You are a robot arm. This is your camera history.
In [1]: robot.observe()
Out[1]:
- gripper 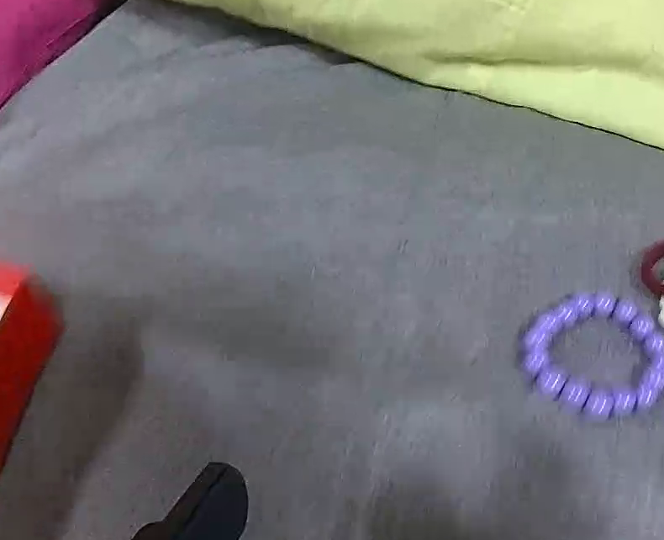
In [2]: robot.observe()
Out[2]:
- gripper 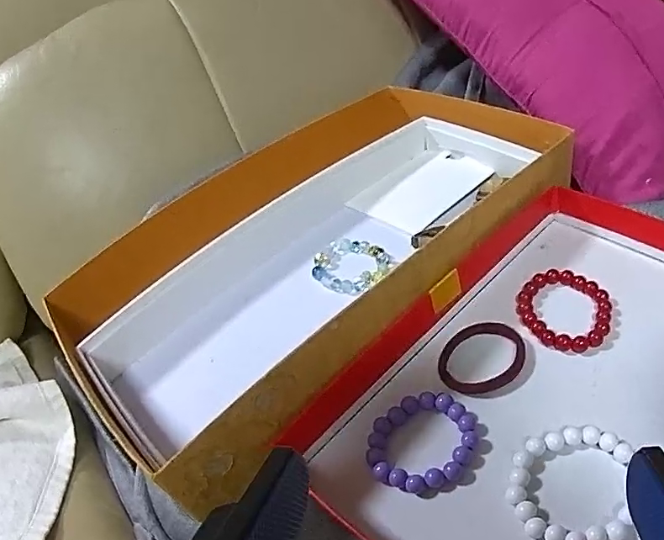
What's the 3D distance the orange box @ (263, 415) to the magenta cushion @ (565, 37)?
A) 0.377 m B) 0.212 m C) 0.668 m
A)
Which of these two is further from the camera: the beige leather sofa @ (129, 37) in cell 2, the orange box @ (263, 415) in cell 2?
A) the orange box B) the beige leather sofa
B)
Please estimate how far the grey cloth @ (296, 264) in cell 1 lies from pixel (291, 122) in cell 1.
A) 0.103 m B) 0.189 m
A)
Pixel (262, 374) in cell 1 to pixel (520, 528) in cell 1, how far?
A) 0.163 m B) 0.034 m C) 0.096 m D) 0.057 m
C)
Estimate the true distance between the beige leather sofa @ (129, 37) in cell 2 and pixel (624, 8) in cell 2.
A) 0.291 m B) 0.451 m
B)
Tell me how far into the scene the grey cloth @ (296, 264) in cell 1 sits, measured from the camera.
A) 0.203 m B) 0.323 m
A)
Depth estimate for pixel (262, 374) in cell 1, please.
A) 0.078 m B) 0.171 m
B)
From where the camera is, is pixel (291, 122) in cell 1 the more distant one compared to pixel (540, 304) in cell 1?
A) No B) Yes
B)
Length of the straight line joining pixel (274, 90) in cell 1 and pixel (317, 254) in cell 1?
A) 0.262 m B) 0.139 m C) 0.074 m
B)
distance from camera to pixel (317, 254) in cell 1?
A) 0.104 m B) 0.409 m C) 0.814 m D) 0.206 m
D)
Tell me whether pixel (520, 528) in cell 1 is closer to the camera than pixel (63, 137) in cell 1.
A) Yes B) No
A)
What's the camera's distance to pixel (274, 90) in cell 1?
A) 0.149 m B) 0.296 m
B)
